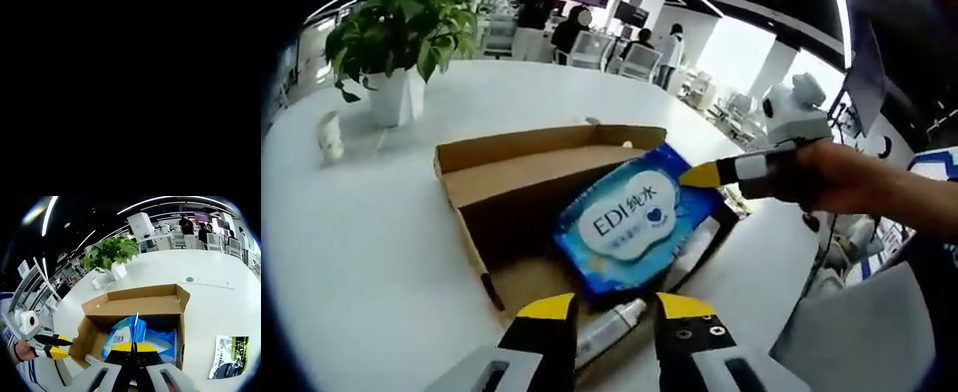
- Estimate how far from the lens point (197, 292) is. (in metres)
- about 0.26 m
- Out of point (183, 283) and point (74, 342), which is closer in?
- point (74, 342)
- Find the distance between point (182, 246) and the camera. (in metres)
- about 2.07 m
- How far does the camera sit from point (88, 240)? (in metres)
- about 4.14 m
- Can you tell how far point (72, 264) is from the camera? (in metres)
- about 4.34 m
